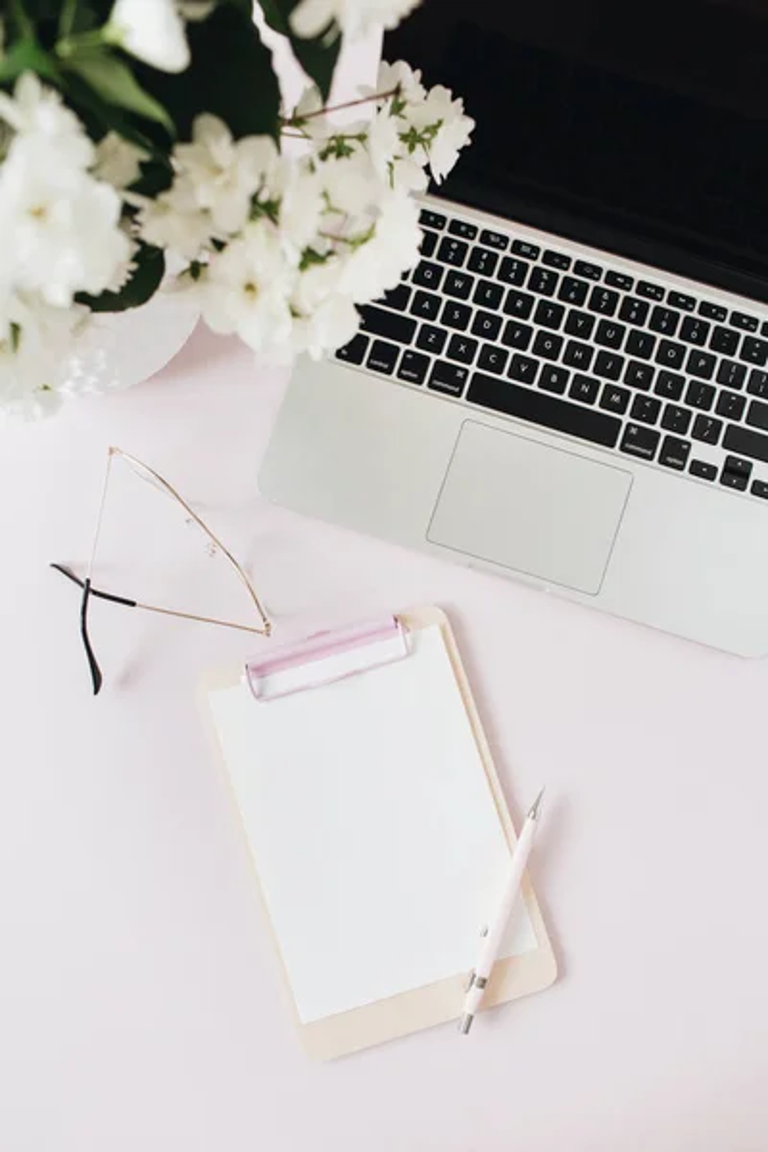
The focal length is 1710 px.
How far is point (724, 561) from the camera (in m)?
1.010
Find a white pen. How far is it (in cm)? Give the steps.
Location: (500, 918)
Edges: (463, 1033), (542, 790)
Apparent size = √((542 − 463)² + (1033 − 790)²) = 256 px
Actual size ≈ 14.6 cm
Depth = focal length × actual size ÷ apparent size = 1710 × 14.6 ÷ 256 = 97.5 cm
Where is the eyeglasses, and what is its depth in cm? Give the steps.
Location: (133, 601)
Edges: (108, 454), (256, 634)
Apparent size = √((256 − 108)² + (634 − 454)²) = 233 px
Actual size ≈ 13.8 cm
Depth = focal length × actual size ÷ apparent size = 1710 × 13.8 ÷ 233 = 101.3 cm
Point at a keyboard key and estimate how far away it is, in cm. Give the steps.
Location: (544, 409)
Edges: (469, 386), (617, 434)
Apparent size = √((617 − 469)² + (434 − 386)²) = 156 px
Actual size ≈ 9.2 cm
Depth = focal length × actual size ÷ apparent size = 1710 × 9.2 ÷ 156 = 100.8 cm
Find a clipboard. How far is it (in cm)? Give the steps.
Location: (267, 872)
Edges: (310, 646), (413, 1030)
Apparent size = √((413 − 310)² + (1030 − 646)²) = 398 px
Actual size ≈ 23.0 cm
Depth = focal length × actual size ÷ apparent size = 1710 × 23.0 ÷ 398 = 98.8 cm
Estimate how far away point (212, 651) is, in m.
1.009
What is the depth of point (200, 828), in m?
0.999
